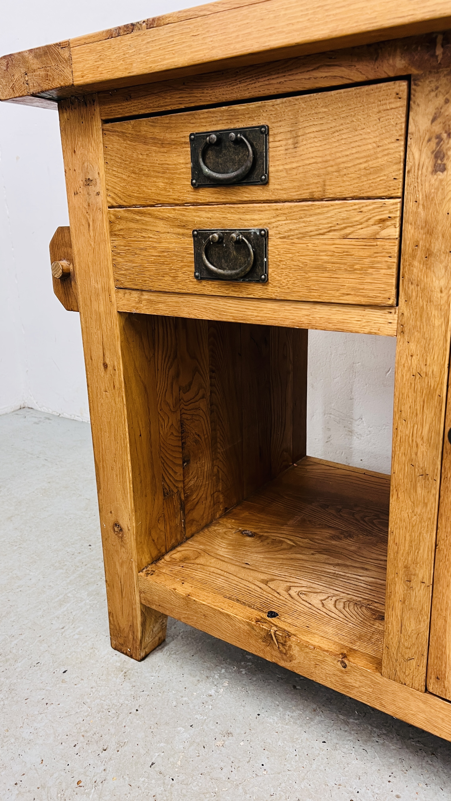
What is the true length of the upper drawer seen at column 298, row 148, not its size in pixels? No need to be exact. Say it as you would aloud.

thirty-eight centimetres

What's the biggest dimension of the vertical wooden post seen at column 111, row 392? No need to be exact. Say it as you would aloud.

ninety-one centimetres

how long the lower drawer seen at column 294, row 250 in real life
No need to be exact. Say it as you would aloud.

thirty-seven centimetres

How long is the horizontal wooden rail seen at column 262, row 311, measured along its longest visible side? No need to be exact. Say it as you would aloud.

thirty-eight centimetres

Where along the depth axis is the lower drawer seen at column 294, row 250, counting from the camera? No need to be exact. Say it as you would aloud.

one hundred nine centimetres

